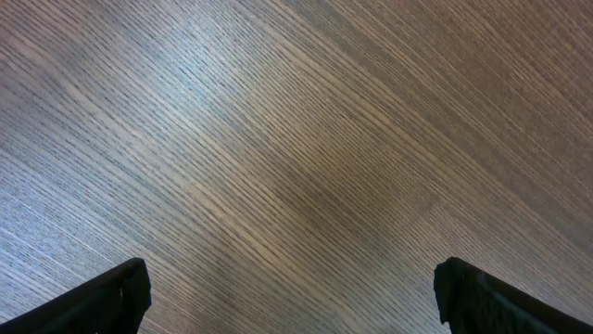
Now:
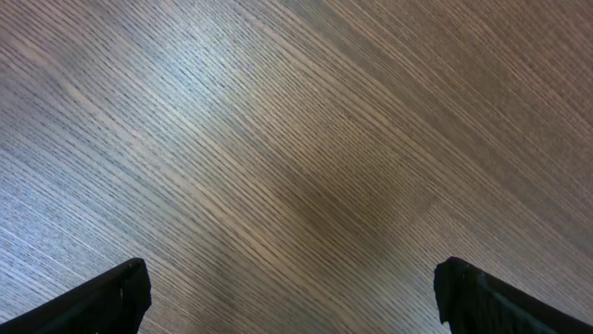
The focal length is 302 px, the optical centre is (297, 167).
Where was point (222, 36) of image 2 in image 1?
[223, 35]
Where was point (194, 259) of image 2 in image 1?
[194, 259]
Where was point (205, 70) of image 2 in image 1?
[205, 69]
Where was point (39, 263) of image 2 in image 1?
[38, 263]
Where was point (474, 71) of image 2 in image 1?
[476, 70]
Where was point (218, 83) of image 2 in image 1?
[218, 82]
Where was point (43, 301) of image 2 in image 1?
[42, 301]
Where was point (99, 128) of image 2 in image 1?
[99, 128]
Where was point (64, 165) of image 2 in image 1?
[63, 165]
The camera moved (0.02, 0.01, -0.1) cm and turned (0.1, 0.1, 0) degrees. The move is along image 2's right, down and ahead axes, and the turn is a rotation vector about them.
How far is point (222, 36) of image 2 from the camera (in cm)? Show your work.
Match in image 1: (223, 35)
Lens distortion: small
Without the rotation = (223, 35) rotated by (-0.1, -0.1, 0) degrees = (222, 36)
Shift in x = 222 - 222 = 0 px, too small to triangulate
Estimated depth: about 16.5 cm
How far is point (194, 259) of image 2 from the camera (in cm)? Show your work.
Match in image 1: (194, 259)
Lens distortion: small
Without the rotation = (194, 259) rotated by (-0.1, -0.1, 0) degrees = (193, 260)
Shift in x = 193 - 194 = -1 px, too small to triangulate
Estimated depth: about 17.1 cm
